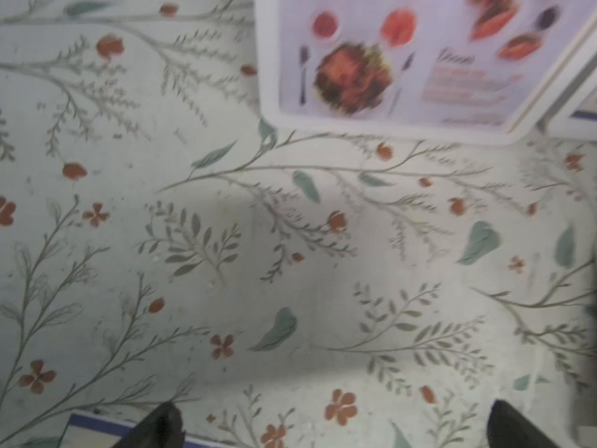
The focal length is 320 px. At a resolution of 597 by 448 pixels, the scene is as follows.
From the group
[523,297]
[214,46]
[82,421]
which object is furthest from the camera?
[214,46]

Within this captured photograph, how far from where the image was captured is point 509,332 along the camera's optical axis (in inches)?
6.75

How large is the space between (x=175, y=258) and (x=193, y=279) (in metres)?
0.01

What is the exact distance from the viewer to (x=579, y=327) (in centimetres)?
17.4

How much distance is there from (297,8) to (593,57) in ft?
0.52

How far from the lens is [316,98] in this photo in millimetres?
172

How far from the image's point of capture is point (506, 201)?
0.19m

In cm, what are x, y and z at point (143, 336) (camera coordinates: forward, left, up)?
(16.4, 7.6, -5.3)

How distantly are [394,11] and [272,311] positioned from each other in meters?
0.14

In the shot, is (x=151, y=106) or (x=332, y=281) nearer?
(x=332, y=281)

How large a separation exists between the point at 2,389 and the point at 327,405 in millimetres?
150

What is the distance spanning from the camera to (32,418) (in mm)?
154

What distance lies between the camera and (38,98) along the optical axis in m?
0.19

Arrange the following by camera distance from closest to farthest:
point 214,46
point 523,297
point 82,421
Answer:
point 82,421, point 523,297, point 214,46

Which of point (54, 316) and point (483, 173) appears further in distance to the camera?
point (483, 173)

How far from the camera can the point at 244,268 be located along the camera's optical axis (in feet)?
0.57

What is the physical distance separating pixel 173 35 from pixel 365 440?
0.798 feet

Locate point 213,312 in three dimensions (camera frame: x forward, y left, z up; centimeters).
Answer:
(16.8, 4.3, -4.3)

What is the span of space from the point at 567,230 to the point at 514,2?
0.14 m

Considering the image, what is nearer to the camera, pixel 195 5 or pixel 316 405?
pixel 316 405

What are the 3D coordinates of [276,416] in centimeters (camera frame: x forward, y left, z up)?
(15.7, 1.0, -9.0)

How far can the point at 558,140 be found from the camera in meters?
0.20

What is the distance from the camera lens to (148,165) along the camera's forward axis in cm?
18.6
